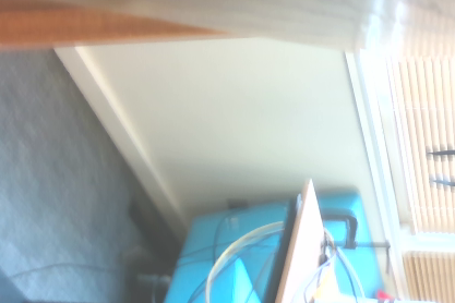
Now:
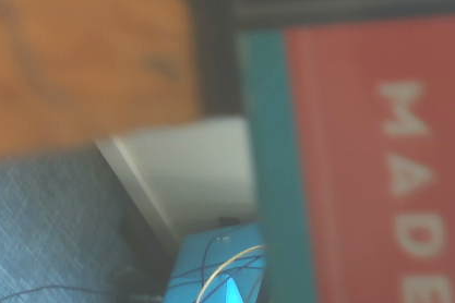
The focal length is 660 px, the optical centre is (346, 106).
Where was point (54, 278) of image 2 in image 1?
[64, 257]
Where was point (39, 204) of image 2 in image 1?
[50, 184]
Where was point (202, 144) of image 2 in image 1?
[210, 126]
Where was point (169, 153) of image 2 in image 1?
[178, 135]
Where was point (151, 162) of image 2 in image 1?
[159, 145]
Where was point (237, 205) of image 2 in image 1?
[245, 188]
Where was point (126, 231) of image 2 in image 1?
[134, 213]
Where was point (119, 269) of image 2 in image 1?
[128, 250]
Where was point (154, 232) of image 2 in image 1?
[162, 214]
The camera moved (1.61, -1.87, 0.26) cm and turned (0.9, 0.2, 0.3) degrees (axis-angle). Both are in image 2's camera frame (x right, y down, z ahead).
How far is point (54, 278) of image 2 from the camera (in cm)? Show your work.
In image 1: (64, 257)
Lens distortion: small
Without the rotation = (64, 257) rotated by (-0.9, -0.2, -0.3) degrees = (61, 270)
Parallax in y = 270 - 278 = -8 px, too small to triangulate
Depth ≈ 176.2 cm
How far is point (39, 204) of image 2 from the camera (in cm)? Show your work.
In image 1: (50, 184)
Lens distortion: small
Without the rotation = (50, 184) rotated by (-0.9, -0.2, -0.3) degrees = (47, 196)
Parallax in x = 47 - 39 = 8 px, too small to triangulate
Depth ≈ 171.4 cm
